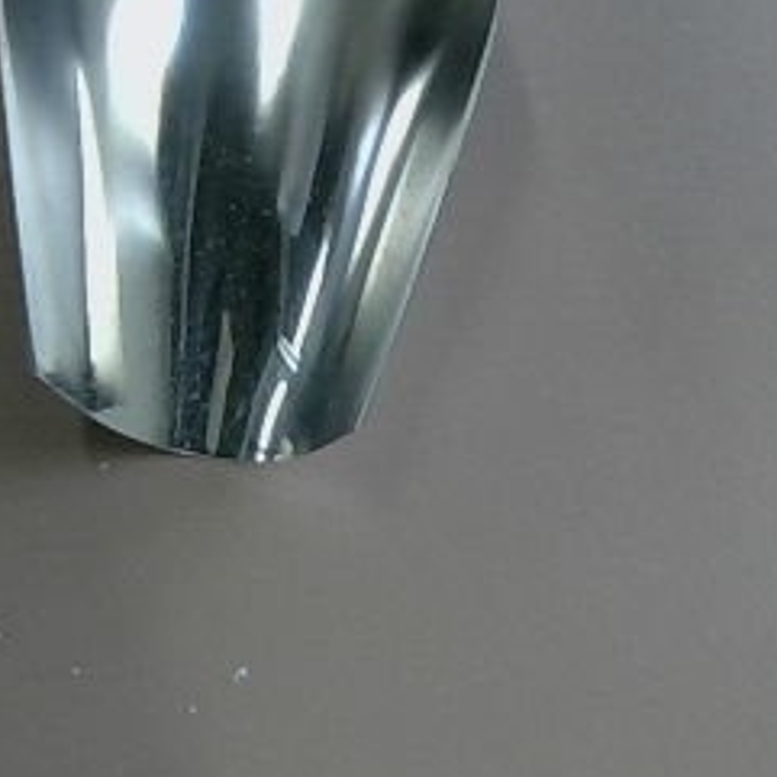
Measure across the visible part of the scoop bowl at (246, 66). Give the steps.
True size: about 9.2 cm
Edges: (4, 85), (478, 85)
Size in pixels = 478 - 4 = 474 px
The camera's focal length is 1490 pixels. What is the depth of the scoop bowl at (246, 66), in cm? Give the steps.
Depth = focal length * true size / size in pixels = 1490 * 9.2 / 474 = 28.9 cm
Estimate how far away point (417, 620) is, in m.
0.32
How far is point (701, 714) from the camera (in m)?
0.33
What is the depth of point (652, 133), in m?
0.32
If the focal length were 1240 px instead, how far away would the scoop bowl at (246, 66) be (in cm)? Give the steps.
Depth = focal length * true size / size in pixels = 1240 * 9.2 / 474 = 24.1 cm
